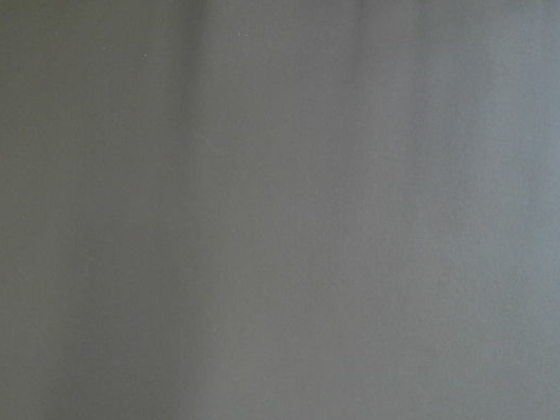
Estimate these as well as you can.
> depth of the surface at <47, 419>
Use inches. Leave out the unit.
12.3
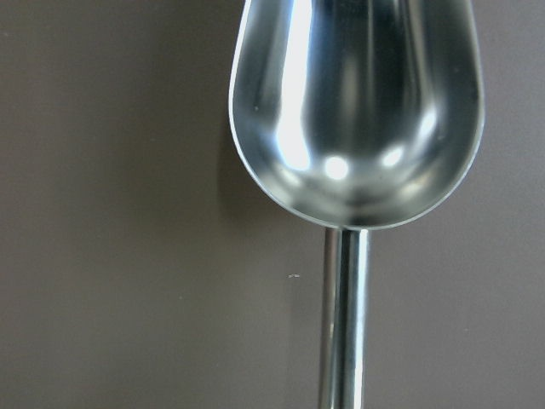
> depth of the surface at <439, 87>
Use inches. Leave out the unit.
5.8
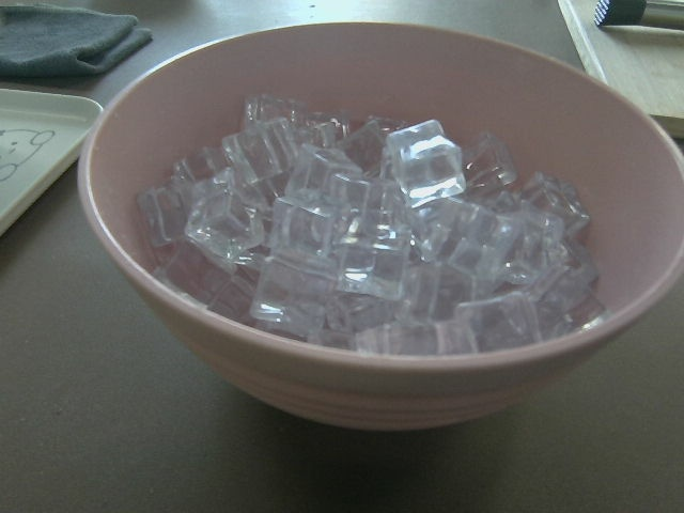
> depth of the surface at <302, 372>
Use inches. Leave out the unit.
4.4
